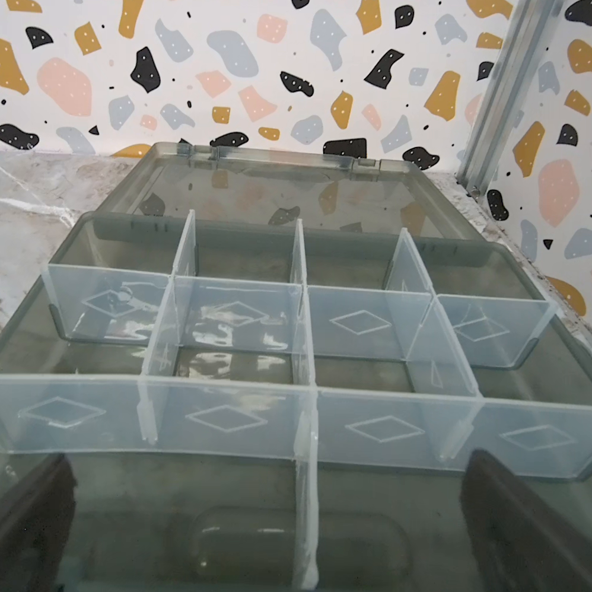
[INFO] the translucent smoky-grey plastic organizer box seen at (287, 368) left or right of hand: right
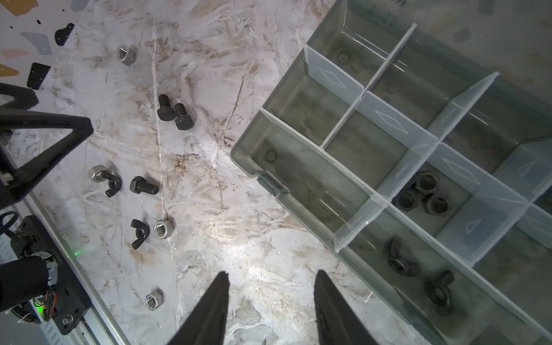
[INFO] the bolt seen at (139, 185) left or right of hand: left
